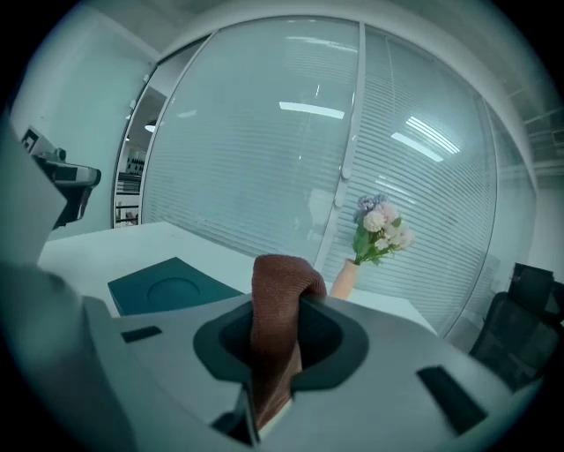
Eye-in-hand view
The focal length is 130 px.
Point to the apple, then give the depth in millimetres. I don't see an apple.
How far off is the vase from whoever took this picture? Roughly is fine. The z-distance from the camera to the vase is 330 mm.
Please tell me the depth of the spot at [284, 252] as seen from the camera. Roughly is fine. The camera's distance to the spot at [284, 252] comes out to 499 mm.
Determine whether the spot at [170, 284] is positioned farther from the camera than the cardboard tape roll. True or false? I don't see any cardboard tape roll in this image.
